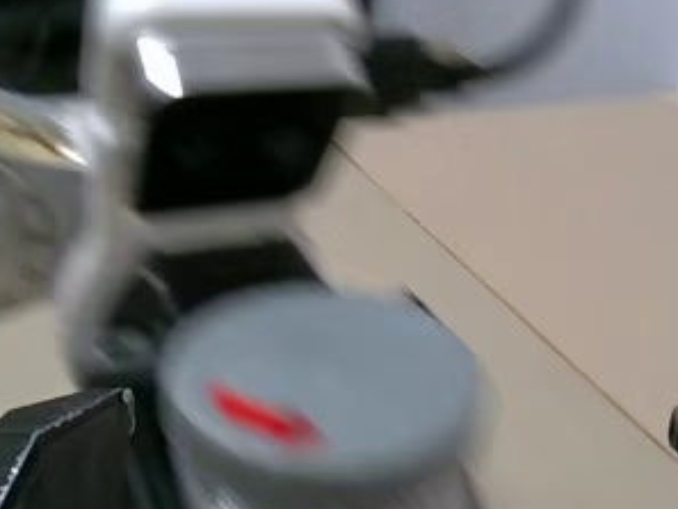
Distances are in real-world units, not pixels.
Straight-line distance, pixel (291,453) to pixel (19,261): 157 millimeters.
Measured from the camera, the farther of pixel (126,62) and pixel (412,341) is pixel (126,62).
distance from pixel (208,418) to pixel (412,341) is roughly 34 millimeters
